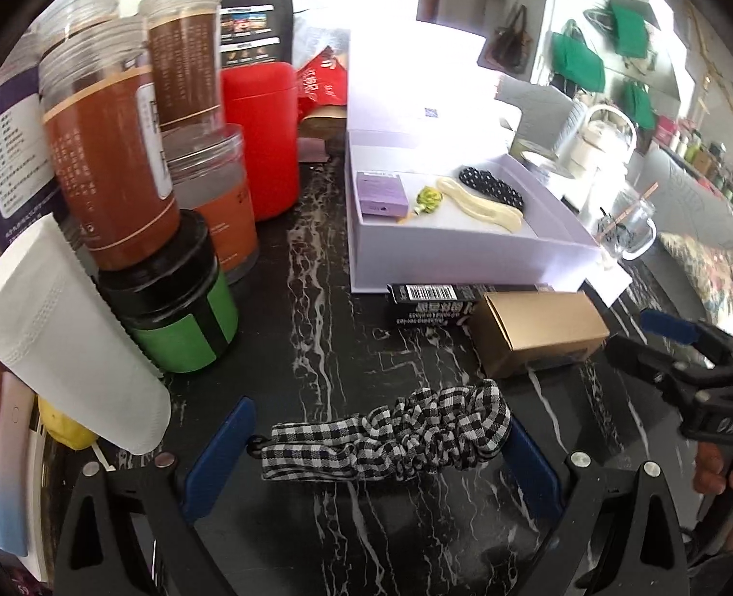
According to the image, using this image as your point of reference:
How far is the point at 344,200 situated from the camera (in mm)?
313

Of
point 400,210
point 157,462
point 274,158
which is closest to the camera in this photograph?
point 157,462

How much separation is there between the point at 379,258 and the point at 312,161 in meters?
0.264

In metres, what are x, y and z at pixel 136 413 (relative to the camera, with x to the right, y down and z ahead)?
(-0.120, 0.058, 0.110)

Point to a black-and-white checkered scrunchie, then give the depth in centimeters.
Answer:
(395, 434), 10.7 centimeters

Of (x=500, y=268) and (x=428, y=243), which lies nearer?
(x=428, y=243)

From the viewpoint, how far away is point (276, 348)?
0.597 feet

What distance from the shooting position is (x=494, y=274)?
217mm

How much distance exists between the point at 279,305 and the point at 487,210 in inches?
9.30

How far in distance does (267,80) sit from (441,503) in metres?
0.315

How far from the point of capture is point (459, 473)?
0.135 m

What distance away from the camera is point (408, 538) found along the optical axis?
0.110m

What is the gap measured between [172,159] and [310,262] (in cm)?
13.7

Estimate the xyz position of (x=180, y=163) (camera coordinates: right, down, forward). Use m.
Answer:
(-0.110, -0.081, 0.137)

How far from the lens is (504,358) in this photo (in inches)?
6.14

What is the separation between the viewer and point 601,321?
17.0 centimetres

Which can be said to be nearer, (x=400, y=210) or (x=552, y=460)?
(x=552, y=460)

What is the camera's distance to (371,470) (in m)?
0.101
